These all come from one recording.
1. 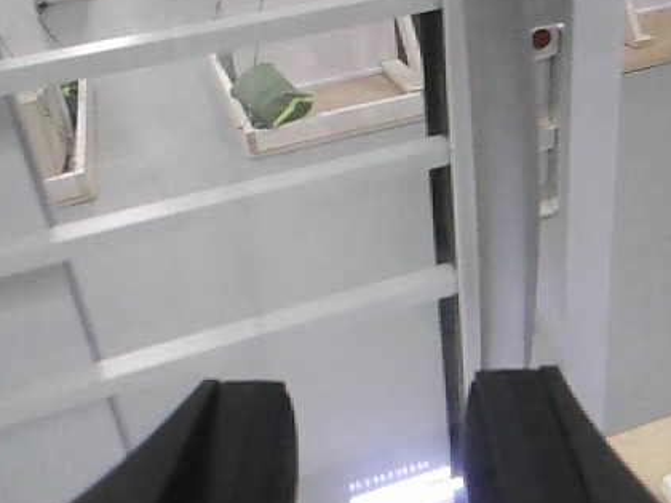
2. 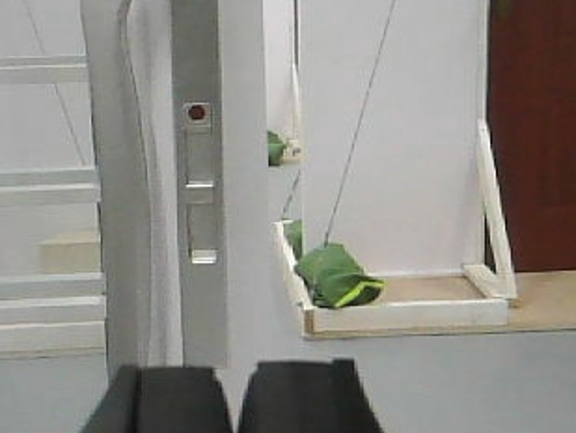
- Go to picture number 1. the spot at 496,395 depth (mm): 105
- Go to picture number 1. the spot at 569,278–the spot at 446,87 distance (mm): 142
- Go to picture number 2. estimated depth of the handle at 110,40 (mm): 436
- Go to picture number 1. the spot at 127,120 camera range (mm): 311
